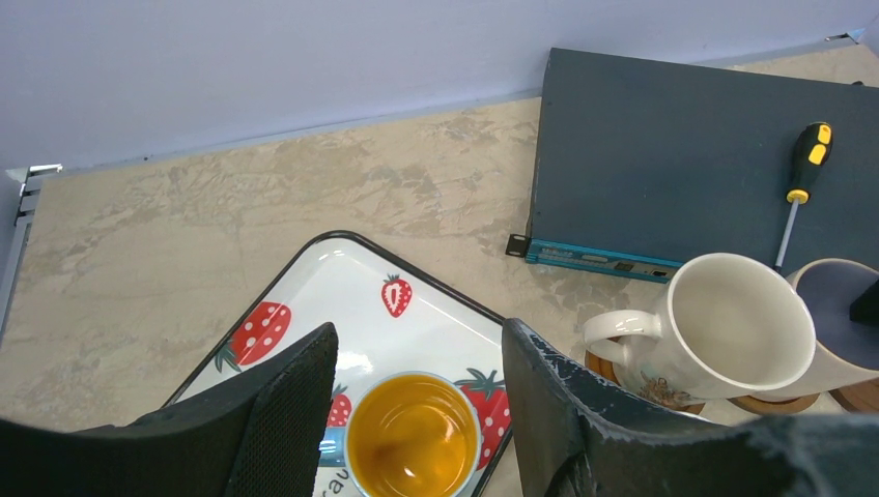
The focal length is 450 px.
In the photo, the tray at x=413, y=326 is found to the left of the gripper.
